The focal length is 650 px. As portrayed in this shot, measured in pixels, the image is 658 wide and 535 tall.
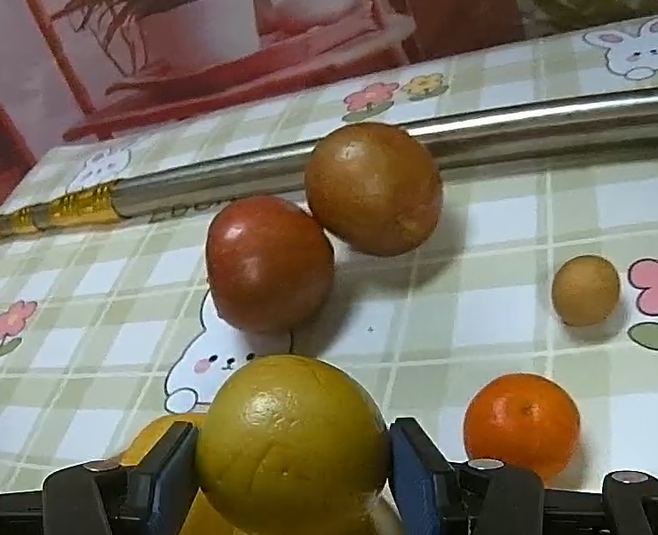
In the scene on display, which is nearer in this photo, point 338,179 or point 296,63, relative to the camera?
point 338,179

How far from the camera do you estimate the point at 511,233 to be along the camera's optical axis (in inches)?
12.10

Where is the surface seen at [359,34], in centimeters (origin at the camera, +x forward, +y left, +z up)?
(67.5, -3.4, 24.7)

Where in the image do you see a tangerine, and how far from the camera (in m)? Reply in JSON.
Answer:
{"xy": [520, 422], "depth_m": 0.200}

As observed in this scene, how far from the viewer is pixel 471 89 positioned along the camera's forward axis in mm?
424

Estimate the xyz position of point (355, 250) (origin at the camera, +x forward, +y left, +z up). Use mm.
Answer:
(318, -13, 8)

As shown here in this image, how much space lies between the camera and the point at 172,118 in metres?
0.780

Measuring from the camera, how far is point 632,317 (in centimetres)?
24.4

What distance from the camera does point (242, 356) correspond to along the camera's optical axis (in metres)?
0.317

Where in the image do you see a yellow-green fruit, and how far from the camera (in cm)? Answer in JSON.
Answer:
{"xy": [292, 449], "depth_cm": 12.3}

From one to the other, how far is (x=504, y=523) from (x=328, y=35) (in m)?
0.663

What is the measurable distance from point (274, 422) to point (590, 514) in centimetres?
6.2

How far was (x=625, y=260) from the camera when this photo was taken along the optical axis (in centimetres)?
26.7

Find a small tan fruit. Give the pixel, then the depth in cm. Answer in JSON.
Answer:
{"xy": [586, 288], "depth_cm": 23.8}

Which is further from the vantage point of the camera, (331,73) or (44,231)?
(331,73)

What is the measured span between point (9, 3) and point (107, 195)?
1.353ft

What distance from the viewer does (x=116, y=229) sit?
18.36 inches

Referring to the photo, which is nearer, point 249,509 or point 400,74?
point 249,509

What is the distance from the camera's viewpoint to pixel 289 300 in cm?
29.1

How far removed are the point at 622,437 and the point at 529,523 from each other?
0.153 meters
